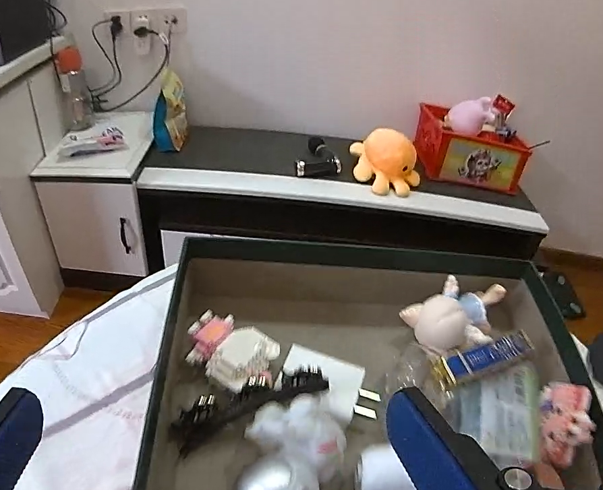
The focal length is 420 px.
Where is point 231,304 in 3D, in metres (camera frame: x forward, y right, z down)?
(0.297, -0.051, 0.043)

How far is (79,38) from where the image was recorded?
3.383 ft

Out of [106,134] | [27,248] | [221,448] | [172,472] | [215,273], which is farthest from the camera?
[106,134]

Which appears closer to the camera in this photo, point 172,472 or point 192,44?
point 172,472

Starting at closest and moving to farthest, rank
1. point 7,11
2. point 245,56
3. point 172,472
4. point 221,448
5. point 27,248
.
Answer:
point 172,472, point 221,448, point 7,11, point 27,248, point 245,56

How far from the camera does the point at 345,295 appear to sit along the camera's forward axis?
0.309 meters

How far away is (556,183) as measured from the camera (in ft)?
4.705

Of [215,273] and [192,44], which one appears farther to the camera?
[192,44]

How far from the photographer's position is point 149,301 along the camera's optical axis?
296 mm

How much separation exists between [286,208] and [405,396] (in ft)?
3.152

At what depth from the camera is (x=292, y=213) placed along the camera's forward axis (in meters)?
1.062

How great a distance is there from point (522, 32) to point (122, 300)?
4.582 ft

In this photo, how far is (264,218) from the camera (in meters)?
1.069

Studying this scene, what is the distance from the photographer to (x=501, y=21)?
1069 millimetres

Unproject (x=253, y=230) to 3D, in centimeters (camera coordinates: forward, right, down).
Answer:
(108.8, -12.4, -3.9)

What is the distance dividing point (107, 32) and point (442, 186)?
42.59 inches

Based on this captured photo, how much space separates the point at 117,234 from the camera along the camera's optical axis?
3.465 feet

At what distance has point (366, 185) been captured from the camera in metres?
1.083

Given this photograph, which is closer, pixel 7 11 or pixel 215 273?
pixel 215 273

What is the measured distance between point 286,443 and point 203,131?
1176 millimetres

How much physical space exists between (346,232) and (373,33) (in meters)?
0.600

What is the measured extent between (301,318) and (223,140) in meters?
0.989

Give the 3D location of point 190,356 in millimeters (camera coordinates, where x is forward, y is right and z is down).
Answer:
(242, -67, 69)
